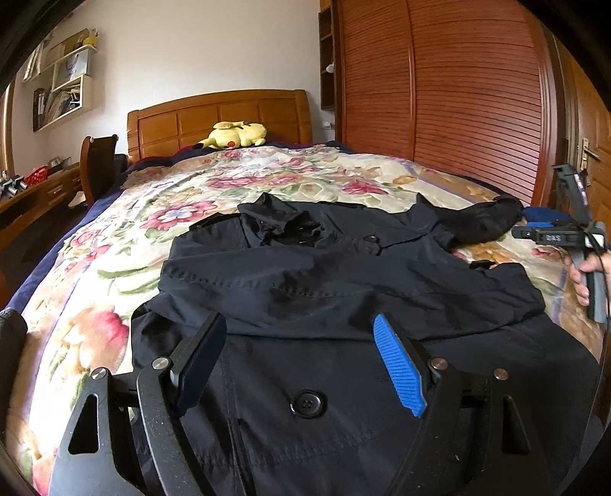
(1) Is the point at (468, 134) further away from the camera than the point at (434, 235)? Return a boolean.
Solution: true
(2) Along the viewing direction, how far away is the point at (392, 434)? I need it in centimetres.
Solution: around 12 cm
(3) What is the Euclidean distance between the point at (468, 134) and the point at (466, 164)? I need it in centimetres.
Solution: around 13 cm
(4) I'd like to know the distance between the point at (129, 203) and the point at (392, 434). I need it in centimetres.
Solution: around 97 cm
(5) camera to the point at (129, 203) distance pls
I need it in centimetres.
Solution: around 71 cm
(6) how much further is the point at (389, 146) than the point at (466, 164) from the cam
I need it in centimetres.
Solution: around 41 cm
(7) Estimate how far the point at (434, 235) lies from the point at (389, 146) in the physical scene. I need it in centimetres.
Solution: around 103 cm
